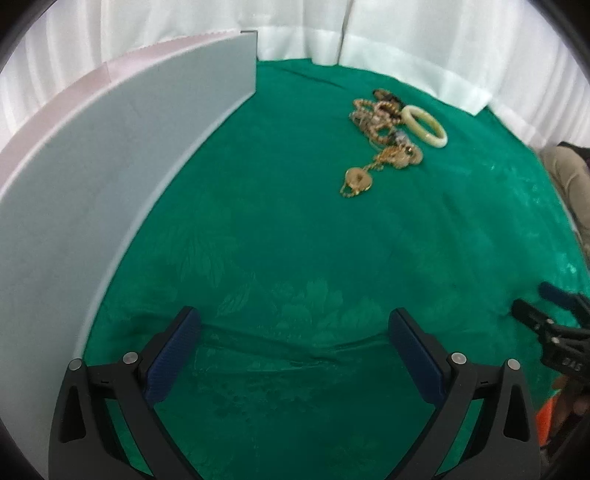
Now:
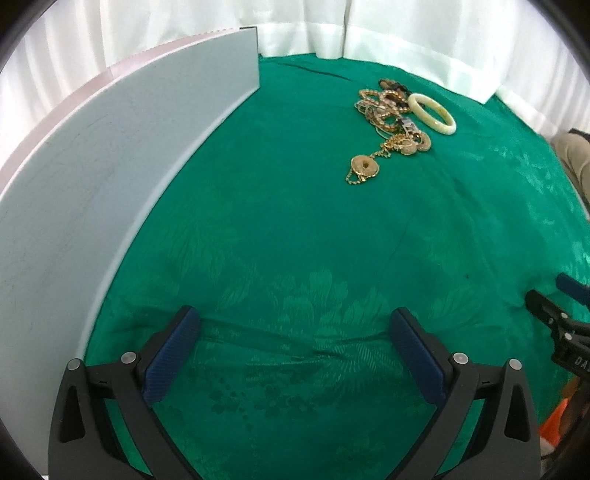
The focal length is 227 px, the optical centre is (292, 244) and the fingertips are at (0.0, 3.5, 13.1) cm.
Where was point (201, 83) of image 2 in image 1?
[201, 87]
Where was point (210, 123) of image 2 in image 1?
[208, 126]
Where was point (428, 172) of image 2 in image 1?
[418, 186]
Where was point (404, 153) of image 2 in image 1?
[396, 166]
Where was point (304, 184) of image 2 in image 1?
[300, 195]
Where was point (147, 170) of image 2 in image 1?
[144, 172]
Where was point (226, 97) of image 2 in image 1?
[224, 101]
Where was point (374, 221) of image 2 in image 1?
[366, 234]
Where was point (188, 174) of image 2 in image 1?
[187, 177]
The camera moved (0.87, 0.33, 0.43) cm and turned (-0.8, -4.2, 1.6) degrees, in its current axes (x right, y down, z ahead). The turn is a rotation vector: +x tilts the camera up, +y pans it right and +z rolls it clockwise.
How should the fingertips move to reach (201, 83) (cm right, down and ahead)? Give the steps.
Match in image 1: (201, 87)
Lens distortion: large, but it has little effect on this depth
Corrected for the turn = (201, 87) rotated by (0.8, 4.2, -1.6) degrees = (215, 89)
Disparity in x = 215 − 201 = 14 px
Pixels from centre = 215 − 292 = -77 px
Depth = (focal length × move right − pixels from centre × move ahead) / disparity = (227 × 0.87 − (-77) × 0.43) / 14 = (197.49 − (-33.11)) / 14 = 230.6 / 14 = 16.5 cm
Right of the camera ≈ -8.8 cm
Down from the camera ≈ -15.5 cm
From the fingertips = (right, down, depth) − fingertips = (-8.8, -15.5, 16.5) − (0.0, 3.5, 13.1) = (-8.8, -19.0, 3.4) cm
Between the fingers? no
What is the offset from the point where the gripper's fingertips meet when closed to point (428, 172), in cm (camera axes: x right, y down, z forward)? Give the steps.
Match in image 1: (418, 186)
Lens distortion: too large to triangulate
Depth by eye ≈ 17.1 cm
Right of the camera ≈ 12.3 cm
Down from the camera ≈ -6.5 cm
From the fingertips = (right, down, depth) − fingertips = (12.3, -6.5, 17.1) − (0.0, 3.5, 13.1) = (12.3, -10.0, 4.0) cm
Between the fingers? no
